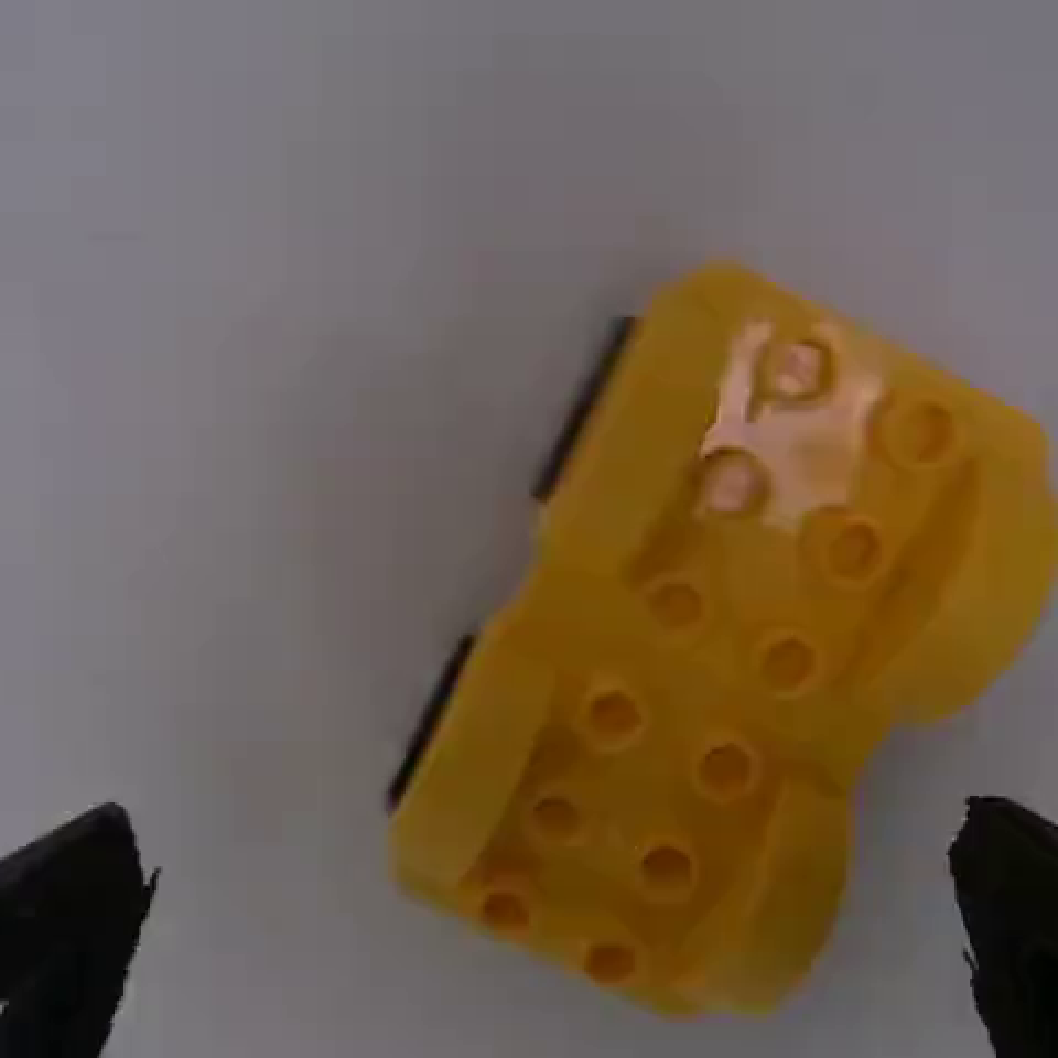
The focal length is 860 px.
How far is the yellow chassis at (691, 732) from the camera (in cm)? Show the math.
Actual size ≈ 8.9 cm
Opposite edges: (569, 968), (893, 346)
Apparent size = √((893 − 569)² + (968 − 346)²) = 701 px
Distance from the camera = focal length × actual size / apparent size = 860 × 8.9 / 701 = 10.9 cm
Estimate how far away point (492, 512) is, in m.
0.129
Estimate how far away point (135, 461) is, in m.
0.130
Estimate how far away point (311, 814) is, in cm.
14.1
